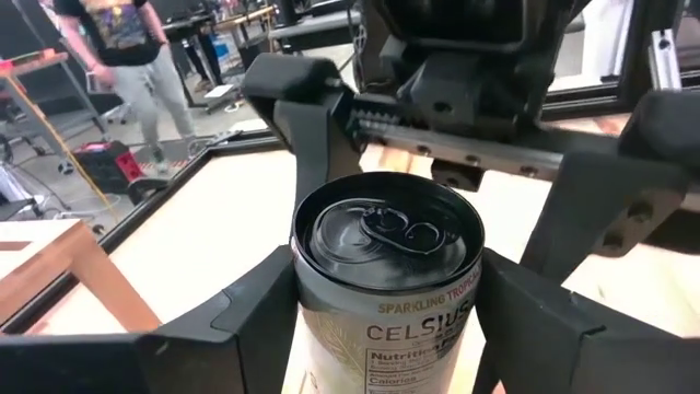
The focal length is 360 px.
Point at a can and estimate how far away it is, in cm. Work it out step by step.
Position in the image: (387, 231)
Edge pixels: (299, 282), (477, 282)
Size in the image = 477 - 299 = 178 px
Actual size ≈ 4.5 cm
Distance = focal length · actual size / size in the image = 360 · 4.5 / 178 = 9.1 cm
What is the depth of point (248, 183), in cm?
58.4
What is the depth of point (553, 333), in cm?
6.5
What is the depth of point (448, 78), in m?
0.124
